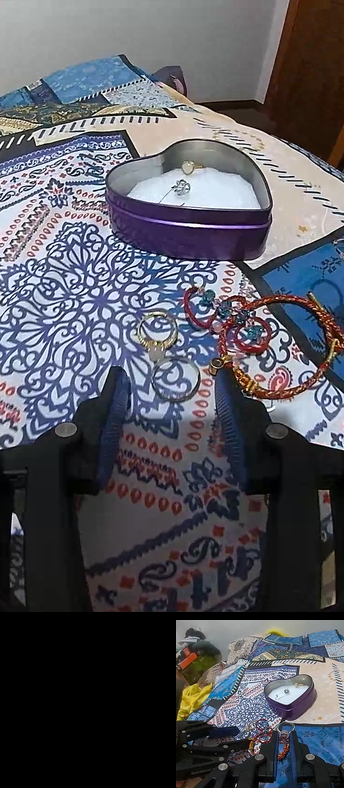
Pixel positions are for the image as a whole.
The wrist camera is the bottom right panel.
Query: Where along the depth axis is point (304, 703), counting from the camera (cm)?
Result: 18.4 centimeters.
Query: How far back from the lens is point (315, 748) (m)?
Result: 0.131 meters.
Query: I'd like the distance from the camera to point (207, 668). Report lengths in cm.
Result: 159.6 centimeters.
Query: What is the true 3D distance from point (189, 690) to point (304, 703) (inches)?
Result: 29.7 inches.
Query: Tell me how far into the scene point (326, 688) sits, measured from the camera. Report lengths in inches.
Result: 8.3 inches.
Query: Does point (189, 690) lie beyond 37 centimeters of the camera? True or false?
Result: True.
